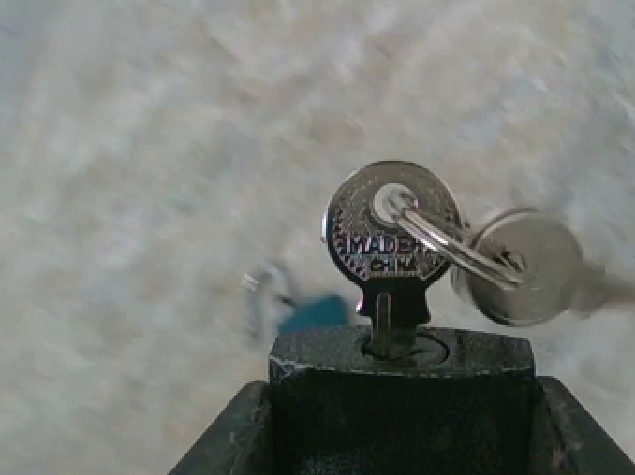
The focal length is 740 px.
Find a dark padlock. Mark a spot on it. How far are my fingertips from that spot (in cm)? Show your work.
Where the fingertips would meet: at (403, 421), depth ≈ 9.5 cm
Dark padlock: at (399, 457), depth ≈ 8.6 cm
Forward = object depth - fingertip depth = 8.6 - 9.5 = -0.9 cm
Right of the fingertips ≈ -0.1 cm
Down from the fingertips ≈ 0.1 cm
Straight-line distance = √(forward² + right² + down²) = √((-0.9)² + (-0.1)² + 0.1²) = 0.9 cm
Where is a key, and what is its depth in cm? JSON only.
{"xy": [383, 260], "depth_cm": 9.2}
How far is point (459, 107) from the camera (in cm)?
33.7
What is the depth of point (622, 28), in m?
0.303
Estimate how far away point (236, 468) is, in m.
0.071
